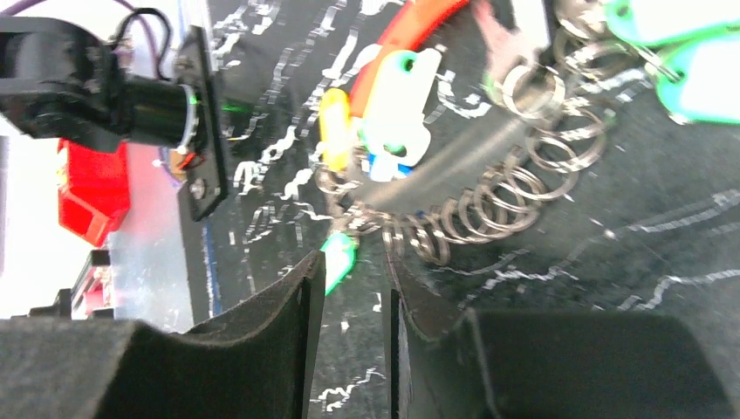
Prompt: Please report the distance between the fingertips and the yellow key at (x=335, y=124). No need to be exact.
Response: About 0.09 m.

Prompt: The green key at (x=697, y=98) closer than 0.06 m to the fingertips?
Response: No.

